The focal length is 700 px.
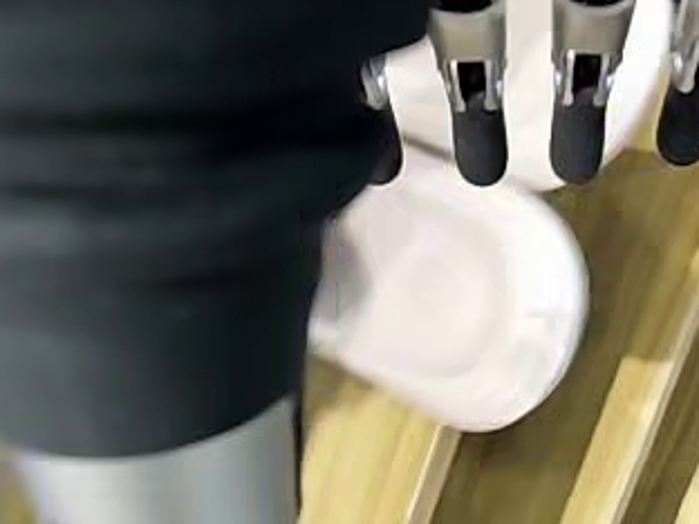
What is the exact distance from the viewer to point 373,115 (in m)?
0.063

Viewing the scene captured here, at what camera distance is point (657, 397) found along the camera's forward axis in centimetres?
39.0

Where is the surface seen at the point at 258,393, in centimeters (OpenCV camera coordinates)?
(-0.7, 1.1, 5.9)

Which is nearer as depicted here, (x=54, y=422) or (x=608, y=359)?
(x=54, y=422)

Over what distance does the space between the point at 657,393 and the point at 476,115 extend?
0.987 feet

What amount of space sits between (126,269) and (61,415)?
0.044ft

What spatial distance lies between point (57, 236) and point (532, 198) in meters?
0.221

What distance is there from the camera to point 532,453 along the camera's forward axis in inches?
17.41

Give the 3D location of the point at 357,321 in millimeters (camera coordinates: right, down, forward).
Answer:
(4, 26, 302)

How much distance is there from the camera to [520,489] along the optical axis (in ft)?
1.455

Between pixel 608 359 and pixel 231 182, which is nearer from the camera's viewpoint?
pixel 231 182

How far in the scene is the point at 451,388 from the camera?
263 millimetres

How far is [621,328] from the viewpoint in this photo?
1.347ft

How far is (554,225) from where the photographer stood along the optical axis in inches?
9.47

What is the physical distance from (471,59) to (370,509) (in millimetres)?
235

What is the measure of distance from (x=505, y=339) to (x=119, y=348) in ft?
0.690

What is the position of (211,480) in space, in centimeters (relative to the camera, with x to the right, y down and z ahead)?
(-1.1, 1.8, 5.9)

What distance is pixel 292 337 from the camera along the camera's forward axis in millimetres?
61

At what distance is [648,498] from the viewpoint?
0.552m

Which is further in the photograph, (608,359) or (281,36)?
(608,359)
